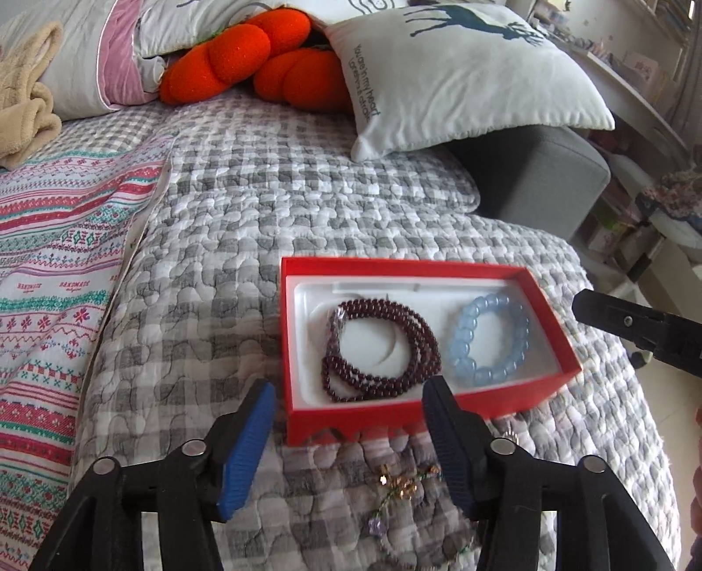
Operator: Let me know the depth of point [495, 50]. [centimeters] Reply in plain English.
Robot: Maybe 32.1 cm.
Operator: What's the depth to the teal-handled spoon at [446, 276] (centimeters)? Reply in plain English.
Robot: I don't see any teal-handled spoon in this image.
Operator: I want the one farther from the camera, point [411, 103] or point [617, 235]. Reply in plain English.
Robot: The more distant is point [617, 235].
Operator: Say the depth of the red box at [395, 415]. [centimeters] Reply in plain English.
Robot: Roughly 14.3 cm.
